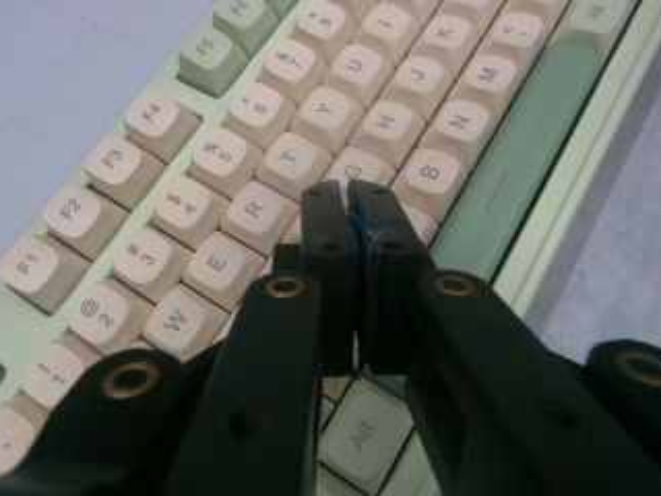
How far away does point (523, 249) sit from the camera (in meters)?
0.122

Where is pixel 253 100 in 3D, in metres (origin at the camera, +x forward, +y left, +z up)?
(0.138, 0.024, 0.046)

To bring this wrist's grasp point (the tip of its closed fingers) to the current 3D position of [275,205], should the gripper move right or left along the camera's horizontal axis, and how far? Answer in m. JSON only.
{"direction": "left", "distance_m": 0.018}

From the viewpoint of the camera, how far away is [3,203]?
18.4 cm

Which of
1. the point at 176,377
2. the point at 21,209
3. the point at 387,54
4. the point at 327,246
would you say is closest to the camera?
the point at 176,377

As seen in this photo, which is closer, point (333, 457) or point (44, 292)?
point (333, 457)

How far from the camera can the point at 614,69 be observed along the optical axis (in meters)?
0.139

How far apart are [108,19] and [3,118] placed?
6.9 cm

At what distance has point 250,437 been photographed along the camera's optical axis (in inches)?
1.98

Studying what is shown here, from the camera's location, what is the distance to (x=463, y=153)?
0.423ft

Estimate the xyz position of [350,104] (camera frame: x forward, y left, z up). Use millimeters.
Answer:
(137, -6, 44)

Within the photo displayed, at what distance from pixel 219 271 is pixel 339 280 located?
0.051 metres

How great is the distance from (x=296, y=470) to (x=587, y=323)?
0.385 feet

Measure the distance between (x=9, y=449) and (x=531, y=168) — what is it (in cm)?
15.4

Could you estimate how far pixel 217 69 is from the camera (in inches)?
5.67

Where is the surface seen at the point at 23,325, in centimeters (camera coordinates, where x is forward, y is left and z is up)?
(12.8, 8.9, -2.3)

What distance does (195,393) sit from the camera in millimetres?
65

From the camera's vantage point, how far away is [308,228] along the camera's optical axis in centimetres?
9.1

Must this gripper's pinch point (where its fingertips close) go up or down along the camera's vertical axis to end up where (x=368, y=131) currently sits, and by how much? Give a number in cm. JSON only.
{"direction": "up", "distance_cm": 3.0}

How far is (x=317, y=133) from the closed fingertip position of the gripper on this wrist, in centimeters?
4.1

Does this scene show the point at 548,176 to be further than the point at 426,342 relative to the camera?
Yes

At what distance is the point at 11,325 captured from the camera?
0.128 m

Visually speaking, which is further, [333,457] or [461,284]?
[333,457]

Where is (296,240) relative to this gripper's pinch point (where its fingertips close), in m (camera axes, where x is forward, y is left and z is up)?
(0.015, 0.012, -0.002)

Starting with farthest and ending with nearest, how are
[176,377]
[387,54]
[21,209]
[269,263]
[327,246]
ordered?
[21,209] > [387,54] > [269,263] > [327,246] > [176,377]

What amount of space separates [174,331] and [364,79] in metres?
0.093
